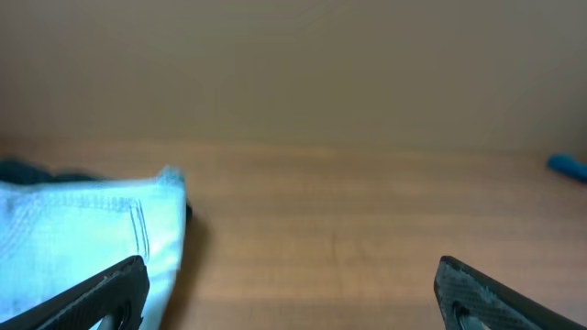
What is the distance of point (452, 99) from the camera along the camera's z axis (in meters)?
0.585

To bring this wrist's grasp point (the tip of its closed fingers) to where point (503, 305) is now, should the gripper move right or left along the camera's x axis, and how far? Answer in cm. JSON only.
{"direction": "right", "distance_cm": 4.7}

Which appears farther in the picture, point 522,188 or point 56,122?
point 56,122

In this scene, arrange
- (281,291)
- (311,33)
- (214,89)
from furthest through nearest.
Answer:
1. (214,89)
2. (311,33)
3. (281,291)

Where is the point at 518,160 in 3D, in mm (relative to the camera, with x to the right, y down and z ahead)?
(485, -11, 636)

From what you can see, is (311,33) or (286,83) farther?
(286,83)

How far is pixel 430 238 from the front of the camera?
0.395 m

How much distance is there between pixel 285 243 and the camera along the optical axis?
0.369 m

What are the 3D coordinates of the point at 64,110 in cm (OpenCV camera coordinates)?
(-43.6, -10.6, 56.0)

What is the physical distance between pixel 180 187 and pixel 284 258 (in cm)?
14.4

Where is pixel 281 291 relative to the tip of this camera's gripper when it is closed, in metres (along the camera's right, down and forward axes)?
(-0.012, 0.096, 0.210)

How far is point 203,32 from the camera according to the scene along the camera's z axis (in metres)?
0.502

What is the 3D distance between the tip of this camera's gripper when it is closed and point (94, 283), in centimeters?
5.3

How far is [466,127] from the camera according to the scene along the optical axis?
0.619 meters

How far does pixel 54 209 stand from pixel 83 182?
0.333 feet

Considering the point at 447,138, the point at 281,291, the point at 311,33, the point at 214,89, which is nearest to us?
the point at 281,291

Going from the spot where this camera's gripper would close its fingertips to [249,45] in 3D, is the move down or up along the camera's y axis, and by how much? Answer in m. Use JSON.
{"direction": "up", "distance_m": 0.244}

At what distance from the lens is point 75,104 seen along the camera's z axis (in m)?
0.554

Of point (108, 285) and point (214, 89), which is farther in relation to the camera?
point (214, 89)

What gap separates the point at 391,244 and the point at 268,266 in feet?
0.528

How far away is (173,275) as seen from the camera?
10.82 inches

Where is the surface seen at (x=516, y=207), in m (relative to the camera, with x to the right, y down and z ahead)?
(0.360, 0.067, 0.477)

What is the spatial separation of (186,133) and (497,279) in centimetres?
55.4

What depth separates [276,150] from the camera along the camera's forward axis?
59.8cm

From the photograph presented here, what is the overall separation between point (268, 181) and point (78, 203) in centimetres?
26.2

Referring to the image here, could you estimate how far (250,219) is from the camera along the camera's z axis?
1.327 feet

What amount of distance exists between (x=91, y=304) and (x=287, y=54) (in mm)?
514
